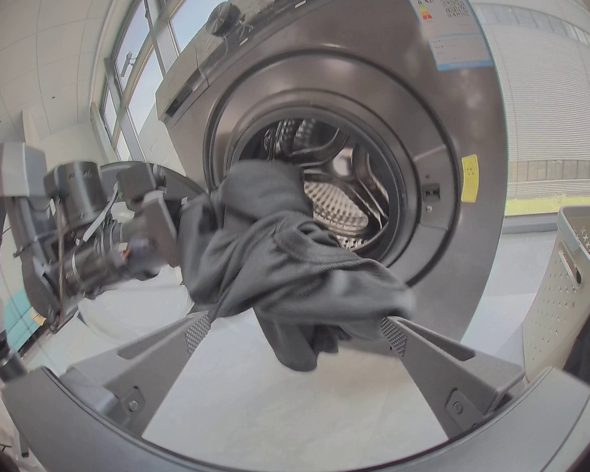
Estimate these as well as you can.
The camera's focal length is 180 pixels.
### What's the camera's distance to point column 379, row 257? (in centimetres) Tell me briefly.
Roughly 27.8 centimetres.

### How much distance lies between point column 372, row 109 and point column 305, row 136, point to point? (in centimetres) Tell me briefly.
roughly 36.9 centimetres

### Of the two, point column 305, row 136 and point column 190, row 68, which is closest to the camera? Tell me briefly.
It looks like point column 190, row 68 is nearer.

### depth check: point column 372, row 109 beyond point column 197, row 173? Write 1 for yes and 0 for no.
0

